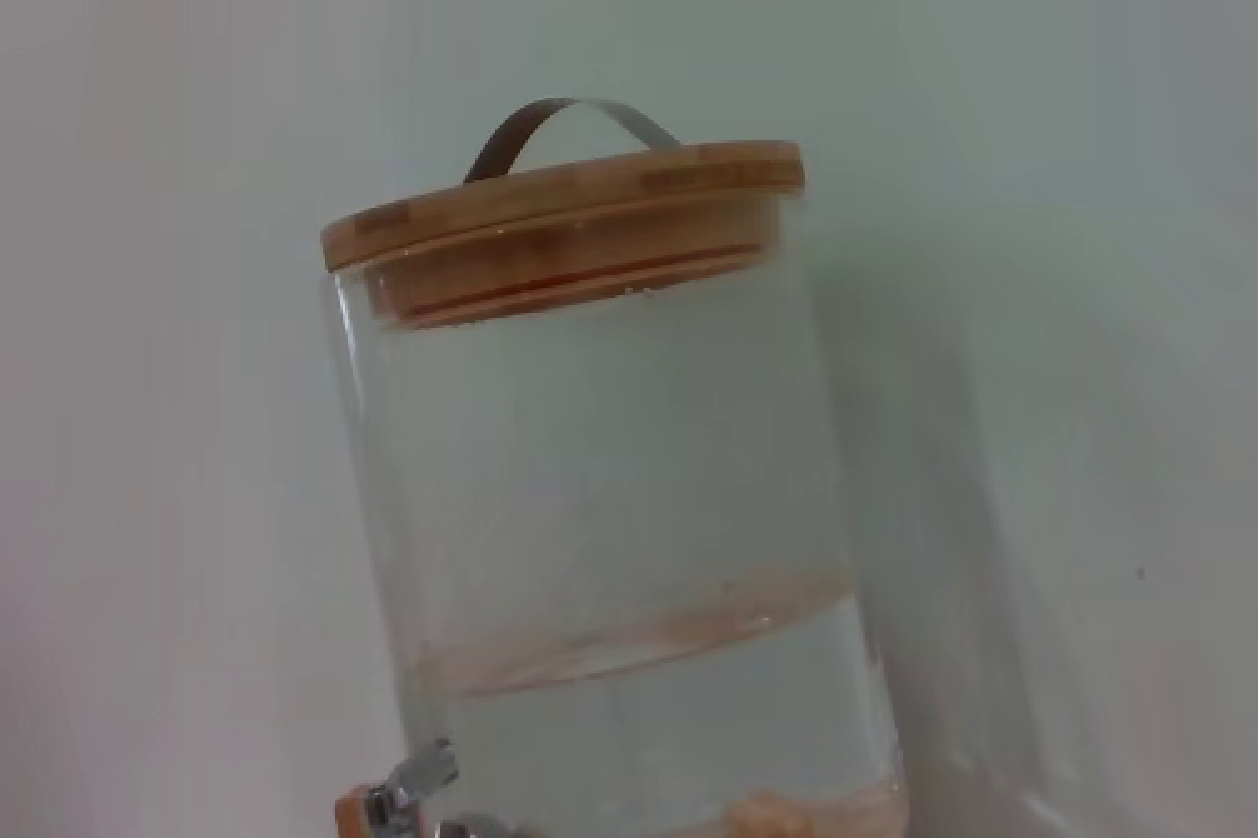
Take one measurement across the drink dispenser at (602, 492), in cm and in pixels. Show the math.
Physical span ≈ 14.3 cm
Opposite edges: (362, 499), (835, 487)
Span in pixels = √((835 - 362)² + (499 - 487)²) = 473 px
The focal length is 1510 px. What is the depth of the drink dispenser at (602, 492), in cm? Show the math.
Depth = focal length × physical span / span in pixels = 1510 × 14.3 / 473 = 45.7 cm
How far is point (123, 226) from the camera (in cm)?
85.4
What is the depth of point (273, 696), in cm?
81.7
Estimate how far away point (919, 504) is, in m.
0.562
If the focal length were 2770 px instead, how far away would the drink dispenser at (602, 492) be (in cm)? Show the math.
Depth = focal length × physical span / span in pixels = 2770 × 14.3 / 473 = 83.7 cm
